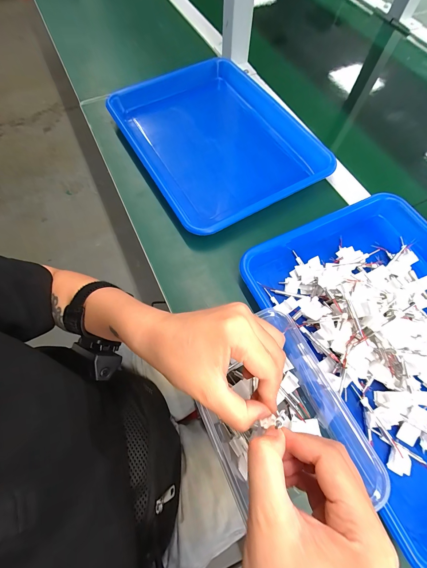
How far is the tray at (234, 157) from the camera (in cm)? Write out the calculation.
Opposite edges: (179, 69), (268, 206)
True span ≈ 26.5 cm
Apparent span = √((268 − 179)² + (206 − 69)²) = 163 px
Focal length ≈ 250 px
Distance from the camera = focal length × true span / apparent span = 250 × 26.5 / 163 = 40.6 cm
